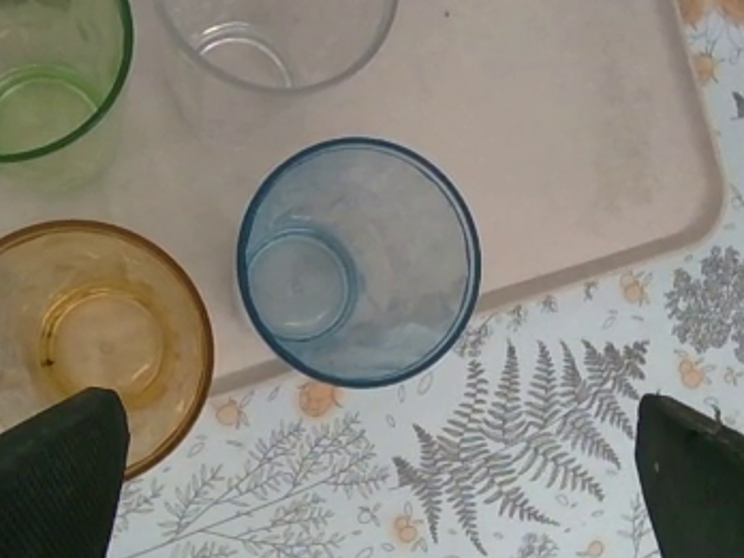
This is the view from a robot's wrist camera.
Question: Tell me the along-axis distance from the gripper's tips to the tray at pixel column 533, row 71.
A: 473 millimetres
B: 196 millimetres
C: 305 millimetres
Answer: C

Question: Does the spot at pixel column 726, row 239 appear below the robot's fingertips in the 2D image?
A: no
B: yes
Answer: A

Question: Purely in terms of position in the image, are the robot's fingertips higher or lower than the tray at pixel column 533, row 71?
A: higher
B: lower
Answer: B

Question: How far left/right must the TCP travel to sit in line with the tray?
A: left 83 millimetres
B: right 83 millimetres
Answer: B

